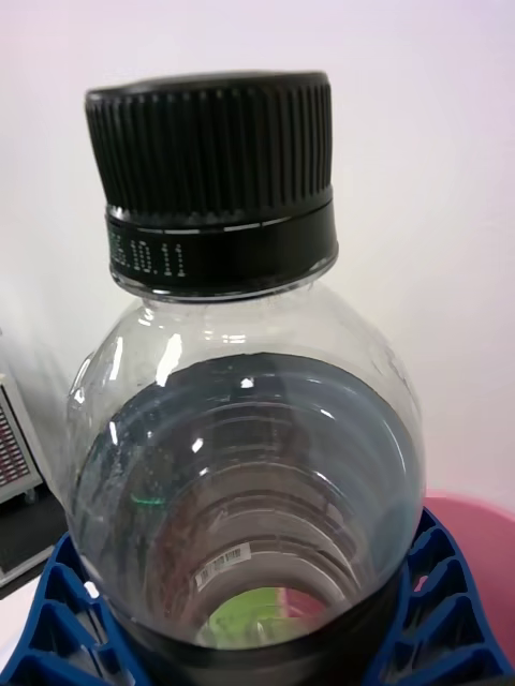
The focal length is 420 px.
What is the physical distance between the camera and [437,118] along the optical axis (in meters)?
0.229

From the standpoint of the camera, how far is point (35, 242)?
2.854 feet

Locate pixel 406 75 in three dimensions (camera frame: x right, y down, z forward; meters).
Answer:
(0.086, -0.152, 0.233)

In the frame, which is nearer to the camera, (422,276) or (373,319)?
(422,276)

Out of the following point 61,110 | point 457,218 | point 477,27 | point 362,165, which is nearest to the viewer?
point 477,27

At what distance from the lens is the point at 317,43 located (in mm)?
266

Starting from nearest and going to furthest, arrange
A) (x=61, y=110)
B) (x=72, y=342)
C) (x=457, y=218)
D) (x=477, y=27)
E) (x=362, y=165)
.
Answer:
1. (x=477, y=27)
2. (x=457, y=218)
3. (x=362, y=165)
4. (x=61, y=110)
5. (x=72, y=342)

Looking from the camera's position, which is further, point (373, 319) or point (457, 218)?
point (373, 319)

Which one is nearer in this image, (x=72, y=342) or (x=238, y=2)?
(x=238, y=2)

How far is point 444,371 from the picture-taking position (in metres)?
0.280

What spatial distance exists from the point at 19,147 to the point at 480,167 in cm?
81.9

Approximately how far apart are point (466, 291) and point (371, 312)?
0.232 ft

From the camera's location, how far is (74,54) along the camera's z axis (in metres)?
0.507

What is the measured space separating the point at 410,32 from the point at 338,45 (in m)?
0.048

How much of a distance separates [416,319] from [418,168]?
0.312 ft

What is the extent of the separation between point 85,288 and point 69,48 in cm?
37.4

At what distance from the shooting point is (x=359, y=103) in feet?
0.849

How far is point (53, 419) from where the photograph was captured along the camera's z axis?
1.380 metres

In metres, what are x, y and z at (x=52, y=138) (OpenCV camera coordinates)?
(-0.313, -0.324, 0.650)

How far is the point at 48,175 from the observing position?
709 mm

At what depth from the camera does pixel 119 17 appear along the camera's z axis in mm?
413

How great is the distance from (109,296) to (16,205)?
0.376 metres

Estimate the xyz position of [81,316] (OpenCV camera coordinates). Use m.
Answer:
(-0.340, -0.059, 0.833)
